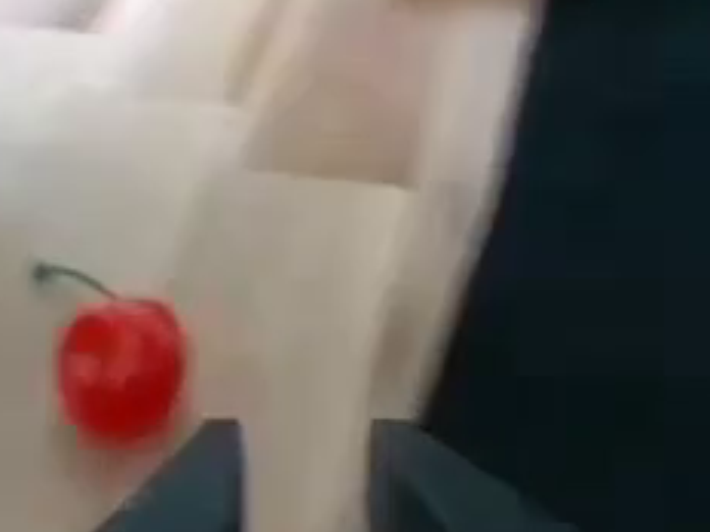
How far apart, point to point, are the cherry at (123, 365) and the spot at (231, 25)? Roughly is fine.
12 centimetres.
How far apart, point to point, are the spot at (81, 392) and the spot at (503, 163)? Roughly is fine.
10 centimetres.
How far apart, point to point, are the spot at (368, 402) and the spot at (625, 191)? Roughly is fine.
7 centimetres.
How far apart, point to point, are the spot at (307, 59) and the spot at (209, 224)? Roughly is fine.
6 centimetres.
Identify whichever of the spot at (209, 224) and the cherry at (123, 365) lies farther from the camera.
The spot at (209, 224).
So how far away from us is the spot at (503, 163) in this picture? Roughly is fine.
21 centimetres.
